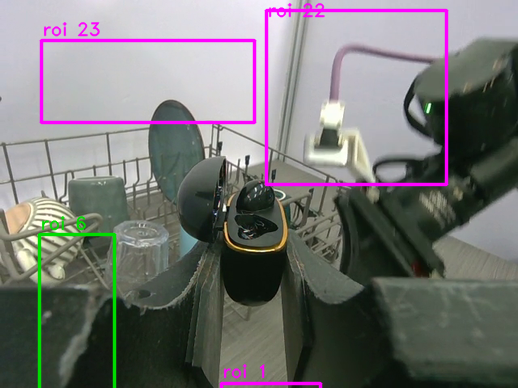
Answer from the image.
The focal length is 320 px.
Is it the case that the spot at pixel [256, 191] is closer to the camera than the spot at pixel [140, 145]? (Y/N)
Y
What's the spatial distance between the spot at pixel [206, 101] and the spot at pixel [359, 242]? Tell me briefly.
Roughly 682 millimeters in a straight line.
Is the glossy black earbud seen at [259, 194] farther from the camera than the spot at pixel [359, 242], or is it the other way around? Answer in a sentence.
The more distant is the spot at pixel [359, 242].
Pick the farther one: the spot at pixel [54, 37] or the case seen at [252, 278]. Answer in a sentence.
The spot at pixel [54, 37] lies farther out.
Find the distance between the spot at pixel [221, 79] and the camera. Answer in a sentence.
I'd estimate 826 millimeters.
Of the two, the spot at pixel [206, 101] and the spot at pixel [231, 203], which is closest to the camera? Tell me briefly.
Looks like the spot at pixel [231, 203].
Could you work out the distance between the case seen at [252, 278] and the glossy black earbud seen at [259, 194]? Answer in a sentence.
I get 33 millimeters.
